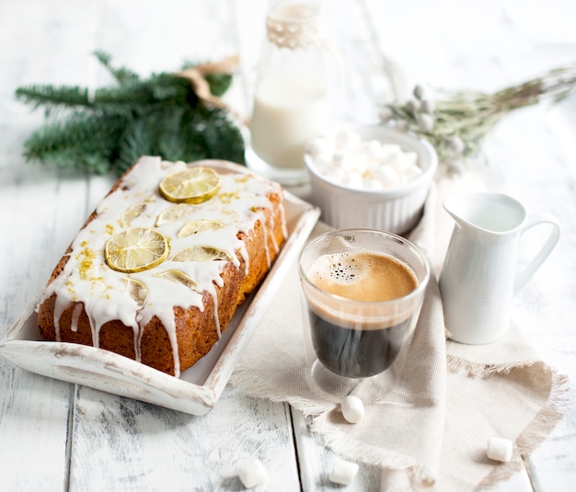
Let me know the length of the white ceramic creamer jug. 3.9 inches
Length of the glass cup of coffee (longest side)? 4.1 inches
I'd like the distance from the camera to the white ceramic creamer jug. 26.2 inches
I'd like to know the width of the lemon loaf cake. 4.7 inches
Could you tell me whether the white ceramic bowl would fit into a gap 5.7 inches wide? Yes
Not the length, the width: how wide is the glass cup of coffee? 2.8 inches
